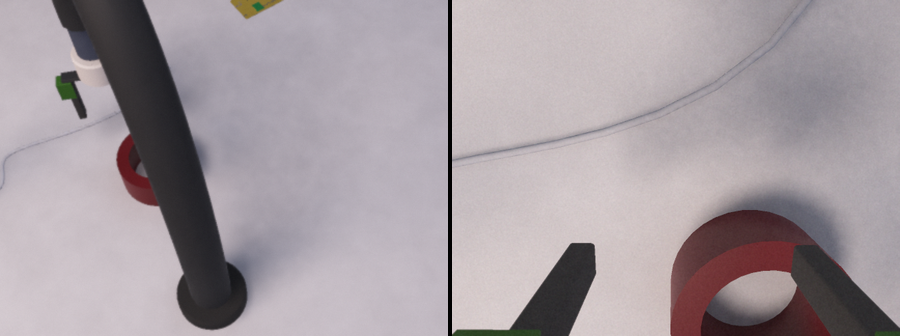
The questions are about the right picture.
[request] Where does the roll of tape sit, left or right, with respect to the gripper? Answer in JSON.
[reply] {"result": "right"}
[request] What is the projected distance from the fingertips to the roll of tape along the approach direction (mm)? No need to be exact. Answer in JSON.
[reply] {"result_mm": 33}
